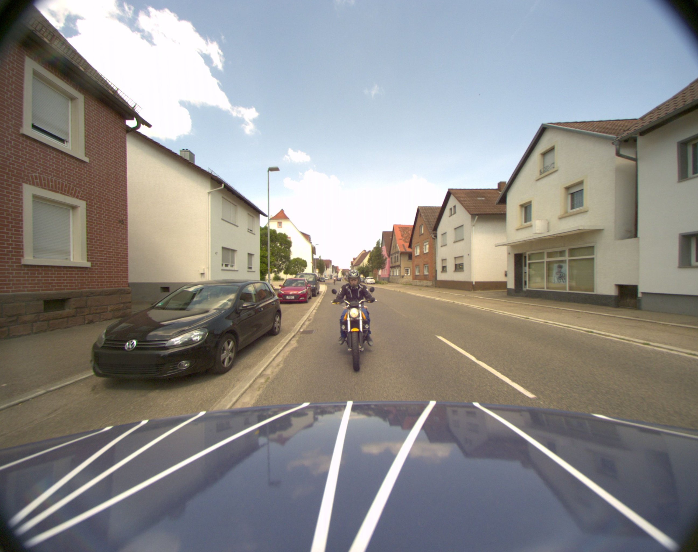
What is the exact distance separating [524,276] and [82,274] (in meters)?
19.5

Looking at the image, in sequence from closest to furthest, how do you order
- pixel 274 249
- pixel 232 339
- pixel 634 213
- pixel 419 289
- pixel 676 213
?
pixel 232 339 < pixel 676 213 < pixel 634 213 < pixel 274 249 < pixel 419 289

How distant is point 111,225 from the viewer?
7.76 metres

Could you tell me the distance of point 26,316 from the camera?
18.5ft

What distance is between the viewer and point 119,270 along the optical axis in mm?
8032

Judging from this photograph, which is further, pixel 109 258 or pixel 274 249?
pixel 274 249

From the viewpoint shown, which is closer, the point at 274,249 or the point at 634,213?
the point at 634,213

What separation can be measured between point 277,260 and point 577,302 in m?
23.2

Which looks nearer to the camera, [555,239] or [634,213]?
[634,213]

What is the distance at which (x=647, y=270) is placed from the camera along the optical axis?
8.24m

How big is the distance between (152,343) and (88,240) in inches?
253

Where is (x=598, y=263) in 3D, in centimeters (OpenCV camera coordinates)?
(998, -60, 987)

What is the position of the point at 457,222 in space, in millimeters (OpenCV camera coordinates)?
(9873, -5154, 22671)

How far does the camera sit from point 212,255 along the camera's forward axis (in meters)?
13.5

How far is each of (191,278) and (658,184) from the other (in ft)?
64.1

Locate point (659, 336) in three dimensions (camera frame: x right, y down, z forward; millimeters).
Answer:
(7627, 1421, 6056)

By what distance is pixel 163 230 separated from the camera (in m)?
13.2

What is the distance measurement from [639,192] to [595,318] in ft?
15.1

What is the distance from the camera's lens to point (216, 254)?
14016mm

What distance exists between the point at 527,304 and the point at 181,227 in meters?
18.2

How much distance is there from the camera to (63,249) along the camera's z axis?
656cm

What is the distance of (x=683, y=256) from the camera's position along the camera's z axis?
7.44 metres

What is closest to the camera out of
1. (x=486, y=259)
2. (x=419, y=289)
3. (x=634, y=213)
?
(x=634, y=213)
